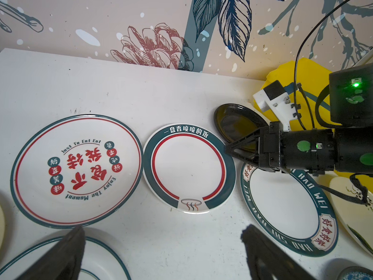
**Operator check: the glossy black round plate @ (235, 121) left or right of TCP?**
right

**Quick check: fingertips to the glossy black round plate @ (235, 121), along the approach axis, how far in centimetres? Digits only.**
33.2

